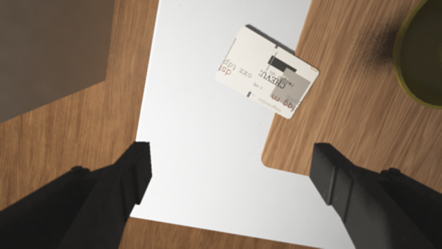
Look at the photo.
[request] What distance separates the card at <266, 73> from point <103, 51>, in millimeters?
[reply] 745 millimeters
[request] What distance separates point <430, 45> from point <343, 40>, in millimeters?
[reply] 83 millimeters
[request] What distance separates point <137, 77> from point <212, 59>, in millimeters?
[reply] 743 millimeters
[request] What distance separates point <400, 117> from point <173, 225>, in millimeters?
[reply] 1020 millimeters
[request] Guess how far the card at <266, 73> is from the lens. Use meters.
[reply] 0.254 meters
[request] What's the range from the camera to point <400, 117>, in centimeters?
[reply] 27.6 centimeters
